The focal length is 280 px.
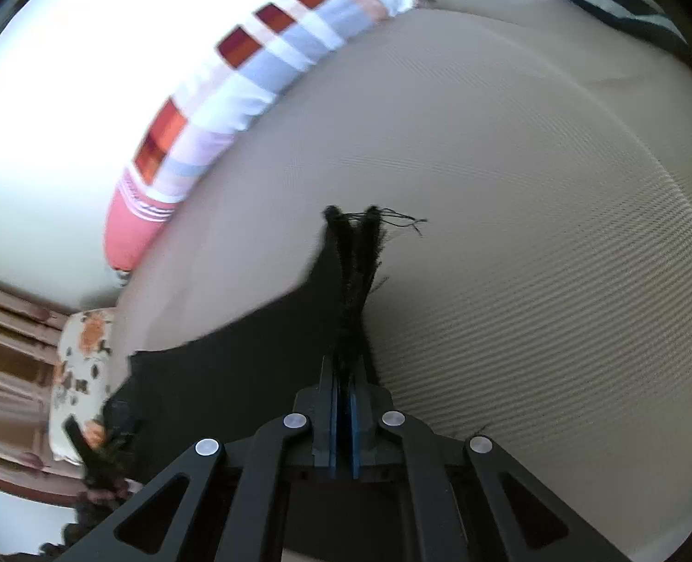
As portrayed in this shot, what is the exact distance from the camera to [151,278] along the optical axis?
0.487 meters

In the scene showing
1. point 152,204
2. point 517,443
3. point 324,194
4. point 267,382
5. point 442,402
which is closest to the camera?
point 517,443

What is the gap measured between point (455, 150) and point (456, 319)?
0.350 ft

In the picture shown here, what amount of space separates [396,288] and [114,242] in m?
0.740

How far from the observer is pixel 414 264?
0.506ft

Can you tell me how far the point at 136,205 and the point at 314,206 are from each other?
1.521 ft

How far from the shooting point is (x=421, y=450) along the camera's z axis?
62 mm

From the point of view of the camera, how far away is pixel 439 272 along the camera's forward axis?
14.3 centimetres

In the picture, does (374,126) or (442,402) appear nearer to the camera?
(442,402)

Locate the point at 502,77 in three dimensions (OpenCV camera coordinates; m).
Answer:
(0.119, -0.154, 0.149)

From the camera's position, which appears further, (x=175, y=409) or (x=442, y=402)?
(x=175, y=409)

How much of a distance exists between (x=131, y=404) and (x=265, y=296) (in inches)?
16.55

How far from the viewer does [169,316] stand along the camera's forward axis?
14.35 inches

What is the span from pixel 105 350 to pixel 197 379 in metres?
0.795

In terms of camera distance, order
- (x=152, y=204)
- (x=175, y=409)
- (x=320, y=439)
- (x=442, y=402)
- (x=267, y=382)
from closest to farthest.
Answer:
1. (x=320, y=439)
2. (x=442, y=402)
3. (x=267, y=382)
4. (x=175, y=409)
5. (x=152, y=204)

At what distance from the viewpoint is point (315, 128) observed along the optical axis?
0.876 ft

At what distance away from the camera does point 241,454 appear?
6.5 centimetres

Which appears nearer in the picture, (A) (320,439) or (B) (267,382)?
(A) (320,439)

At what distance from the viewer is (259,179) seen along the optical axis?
0.303m

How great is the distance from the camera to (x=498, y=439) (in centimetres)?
9.8

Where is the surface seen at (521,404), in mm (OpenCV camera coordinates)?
(77, 53, 98)

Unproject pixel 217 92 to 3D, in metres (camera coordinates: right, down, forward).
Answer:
(-0.178, -0.268, 0.309)

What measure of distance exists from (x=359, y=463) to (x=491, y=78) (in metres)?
0.247
